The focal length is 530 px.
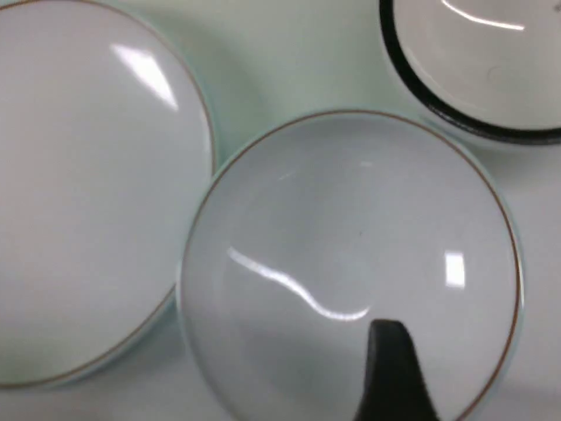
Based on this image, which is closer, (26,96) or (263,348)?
(263,348)

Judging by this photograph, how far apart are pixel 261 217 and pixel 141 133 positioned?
0.238 feet

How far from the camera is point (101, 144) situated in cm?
26.8

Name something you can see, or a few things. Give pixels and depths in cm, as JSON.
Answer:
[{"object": "bowl", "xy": [350, 251], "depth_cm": 24.7}, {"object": "plate", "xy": [41, 193], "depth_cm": 26.8}]

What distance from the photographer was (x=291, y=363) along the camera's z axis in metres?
0.24

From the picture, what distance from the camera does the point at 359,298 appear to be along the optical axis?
0.24 metres

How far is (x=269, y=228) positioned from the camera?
0.831 feet

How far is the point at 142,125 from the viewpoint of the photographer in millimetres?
264

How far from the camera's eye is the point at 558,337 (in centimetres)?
22.8

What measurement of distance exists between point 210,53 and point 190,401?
172mm

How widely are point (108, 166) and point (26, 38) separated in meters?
0.08

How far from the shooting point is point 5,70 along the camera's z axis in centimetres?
27.4

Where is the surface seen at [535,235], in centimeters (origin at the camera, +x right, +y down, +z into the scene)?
(11.6, 1.1, 23.8)

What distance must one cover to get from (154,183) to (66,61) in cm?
7.9

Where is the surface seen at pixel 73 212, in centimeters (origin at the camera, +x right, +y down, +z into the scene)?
(-10.1, 0.1, 26.4)

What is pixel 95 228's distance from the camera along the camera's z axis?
10.24 inches
